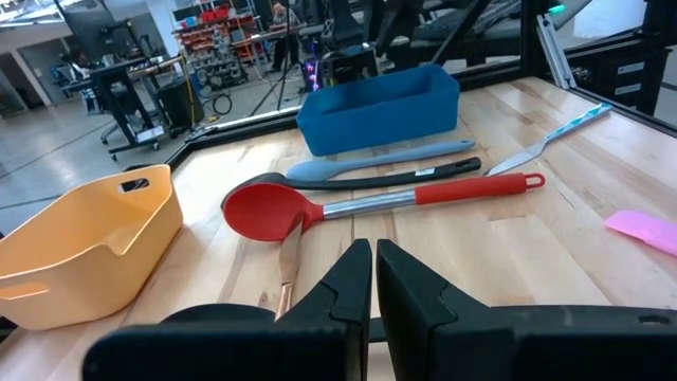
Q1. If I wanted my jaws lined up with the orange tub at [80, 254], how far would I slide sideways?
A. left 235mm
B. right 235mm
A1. A

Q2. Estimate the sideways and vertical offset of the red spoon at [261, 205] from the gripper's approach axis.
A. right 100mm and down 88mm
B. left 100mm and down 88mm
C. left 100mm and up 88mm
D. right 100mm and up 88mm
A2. B

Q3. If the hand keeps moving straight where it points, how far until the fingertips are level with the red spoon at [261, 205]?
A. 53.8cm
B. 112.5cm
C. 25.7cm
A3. C

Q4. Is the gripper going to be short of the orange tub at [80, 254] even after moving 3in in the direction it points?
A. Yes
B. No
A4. A

